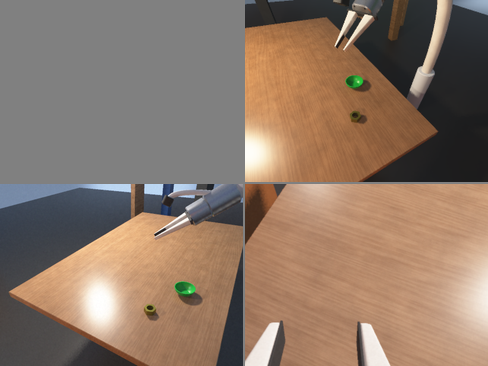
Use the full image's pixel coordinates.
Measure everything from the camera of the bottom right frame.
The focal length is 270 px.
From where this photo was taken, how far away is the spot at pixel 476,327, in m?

around 0.387 metres

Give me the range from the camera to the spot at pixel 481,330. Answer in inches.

around 15.2 inches

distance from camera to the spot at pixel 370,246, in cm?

around 43.7 centimetres

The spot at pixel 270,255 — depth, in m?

around 0.419 metres

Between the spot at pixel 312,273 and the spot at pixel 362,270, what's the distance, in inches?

around 3.0 inches

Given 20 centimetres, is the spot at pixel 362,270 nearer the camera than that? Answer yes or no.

no

